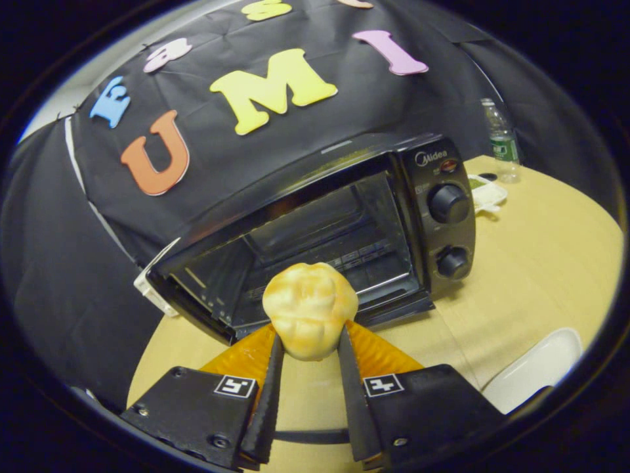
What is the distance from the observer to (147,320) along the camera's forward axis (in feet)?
1.880

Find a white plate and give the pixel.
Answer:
(533, 370)

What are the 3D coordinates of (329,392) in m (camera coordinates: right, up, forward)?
(0.018, -0.187, 0.163)

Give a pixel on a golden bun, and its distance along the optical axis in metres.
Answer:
[310,315], 0.125 metres

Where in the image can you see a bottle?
[500, 141]

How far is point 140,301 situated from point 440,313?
0.938 metres

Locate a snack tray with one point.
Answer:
(487, 192)

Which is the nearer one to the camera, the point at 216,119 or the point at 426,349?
the point at 426,349

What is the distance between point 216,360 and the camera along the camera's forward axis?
8.1cm

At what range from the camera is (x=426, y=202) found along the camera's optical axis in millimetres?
152

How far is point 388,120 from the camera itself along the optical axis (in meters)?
0.525

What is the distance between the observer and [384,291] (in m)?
0.214

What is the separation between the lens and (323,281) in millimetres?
139

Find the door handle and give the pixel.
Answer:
(314, 436)

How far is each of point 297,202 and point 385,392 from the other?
0.133m

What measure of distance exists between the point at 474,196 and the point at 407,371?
38.9 cm

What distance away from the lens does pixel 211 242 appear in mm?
158

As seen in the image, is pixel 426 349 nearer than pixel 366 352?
No

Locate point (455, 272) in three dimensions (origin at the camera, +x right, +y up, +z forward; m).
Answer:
(0.148, -0.041, 0.181)

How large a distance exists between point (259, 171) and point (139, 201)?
473 mm

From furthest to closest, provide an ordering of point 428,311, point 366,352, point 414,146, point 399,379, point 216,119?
point 216,119 → point 428,311 → point 414,146 → point 366,352 → point 399,379

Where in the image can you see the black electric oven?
[320,230]

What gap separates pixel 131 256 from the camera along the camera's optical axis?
1.939 ft
